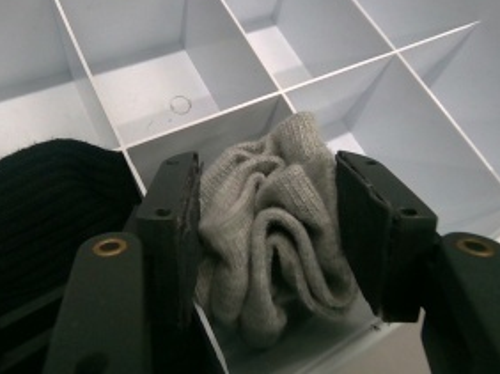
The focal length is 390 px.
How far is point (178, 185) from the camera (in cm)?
8.2
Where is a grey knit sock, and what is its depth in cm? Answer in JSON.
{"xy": [266, 183], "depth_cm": 9.2}
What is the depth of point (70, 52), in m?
0.155
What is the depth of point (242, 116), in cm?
14.2
